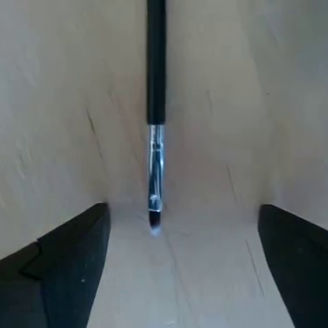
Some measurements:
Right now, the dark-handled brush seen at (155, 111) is 39 millimetres from the gripper tips.
